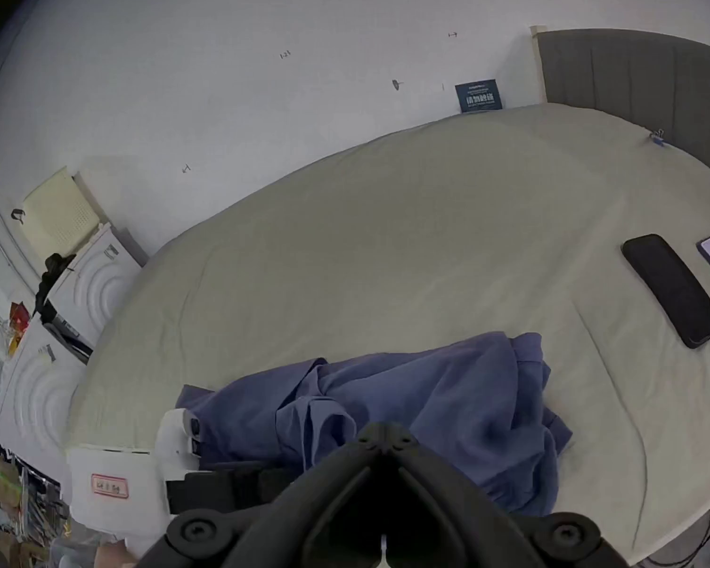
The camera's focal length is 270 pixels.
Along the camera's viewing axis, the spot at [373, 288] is 31.8 cm out.
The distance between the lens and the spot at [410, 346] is 24.2 cm.
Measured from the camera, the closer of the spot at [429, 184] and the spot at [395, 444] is the spot at [395, 444].
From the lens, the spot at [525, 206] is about 31.0 cm away.
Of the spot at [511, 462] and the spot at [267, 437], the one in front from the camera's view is the spot at [511, 462].
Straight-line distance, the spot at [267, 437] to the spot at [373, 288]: 20.2 cm.
